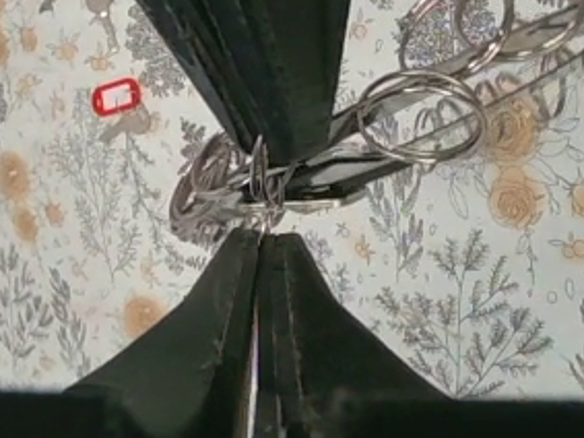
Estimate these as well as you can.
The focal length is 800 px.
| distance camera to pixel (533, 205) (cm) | 43.9 |
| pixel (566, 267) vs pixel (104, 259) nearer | pixel (566, 267) |
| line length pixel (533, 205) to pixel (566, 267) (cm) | 3.7 |
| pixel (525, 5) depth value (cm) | 41.5 |
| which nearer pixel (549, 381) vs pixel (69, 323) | pixel (549, 381) |
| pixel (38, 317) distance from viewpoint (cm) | 67.9 |
